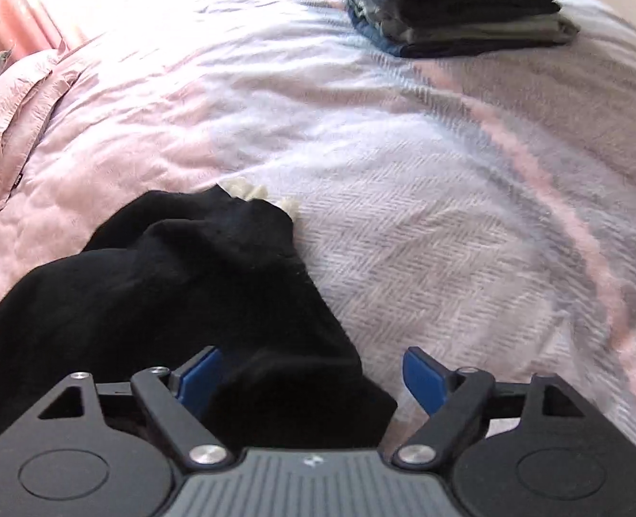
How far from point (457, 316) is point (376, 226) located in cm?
9.8

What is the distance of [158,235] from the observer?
0.26 meters

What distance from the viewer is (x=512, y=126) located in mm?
333

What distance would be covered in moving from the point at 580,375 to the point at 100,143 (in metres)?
0.70

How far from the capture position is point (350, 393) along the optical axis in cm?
18.7

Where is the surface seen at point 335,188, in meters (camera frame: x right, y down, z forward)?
(0.016, -0.066, 0.331)

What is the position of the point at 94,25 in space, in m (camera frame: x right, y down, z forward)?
(-0.976, -1.041, 1.101)

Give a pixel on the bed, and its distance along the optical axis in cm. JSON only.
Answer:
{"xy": [466, 201], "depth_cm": 28.3}

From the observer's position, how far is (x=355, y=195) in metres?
0.32

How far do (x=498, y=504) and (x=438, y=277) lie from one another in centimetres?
22.0

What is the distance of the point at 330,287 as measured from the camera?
0.867 ft

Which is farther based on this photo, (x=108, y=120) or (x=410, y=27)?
(x=108, y=120)

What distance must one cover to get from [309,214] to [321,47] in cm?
35.1

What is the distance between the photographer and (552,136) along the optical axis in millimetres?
316

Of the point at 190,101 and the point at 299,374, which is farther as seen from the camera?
the point at 190,101

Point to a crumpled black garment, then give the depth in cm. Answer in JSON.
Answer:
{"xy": [156, 288], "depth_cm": 23.3}

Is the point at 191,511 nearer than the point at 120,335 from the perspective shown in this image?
Yes

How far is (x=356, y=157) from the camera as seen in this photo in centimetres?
35.4

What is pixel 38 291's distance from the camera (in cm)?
22.4
